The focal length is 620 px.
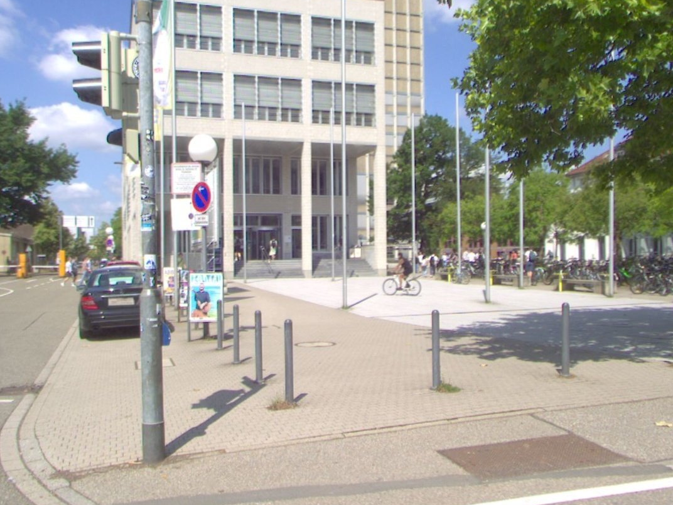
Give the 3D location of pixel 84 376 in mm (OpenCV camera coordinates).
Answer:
(-3497, 1647, 8321)

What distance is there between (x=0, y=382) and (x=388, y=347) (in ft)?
19.6

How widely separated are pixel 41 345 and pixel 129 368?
390 cm

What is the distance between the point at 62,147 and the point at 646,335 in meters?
61.4

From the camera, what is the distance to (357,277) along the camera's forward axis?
138 ft

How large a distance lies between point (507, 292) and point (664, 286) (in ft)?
19.2

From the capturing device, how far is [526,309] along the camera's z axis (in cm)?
1969

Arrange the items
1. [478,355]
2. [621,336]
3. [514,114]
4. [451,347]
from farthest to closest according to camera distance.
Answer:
[621,336]
[451,347]
[478,355]
[514,114]

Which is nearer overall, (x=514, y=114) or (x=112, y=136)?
(x=112, y=136)

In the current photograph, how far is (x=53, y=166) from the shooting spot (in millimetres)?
61819

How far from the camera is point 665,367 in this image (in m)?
7.77

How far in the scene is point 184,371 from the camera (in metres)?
8.42

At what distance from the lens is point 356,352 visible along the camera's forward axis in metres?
10.0

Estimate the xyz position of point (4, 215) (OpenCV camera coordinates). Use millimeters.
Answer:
(-37219, -3984, 67062)

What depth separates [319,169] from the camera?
4863cm

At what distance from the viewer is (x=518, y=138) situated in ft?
27.0

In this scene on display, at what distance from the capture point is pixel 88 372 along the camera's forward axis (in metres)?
8.59

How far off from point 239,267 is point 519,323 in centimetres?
2904

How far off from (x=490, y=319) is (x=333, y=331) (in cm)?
497

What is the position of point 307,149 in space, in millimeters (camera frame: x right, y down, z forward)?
(-1989, -6718, 42138)

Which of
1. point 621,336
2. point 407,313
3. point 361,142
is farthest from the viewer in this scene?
point 361,142

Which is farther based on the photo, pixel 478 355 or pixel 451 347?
pixel 451 347

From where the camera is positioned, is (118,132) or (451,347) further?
(451,347)
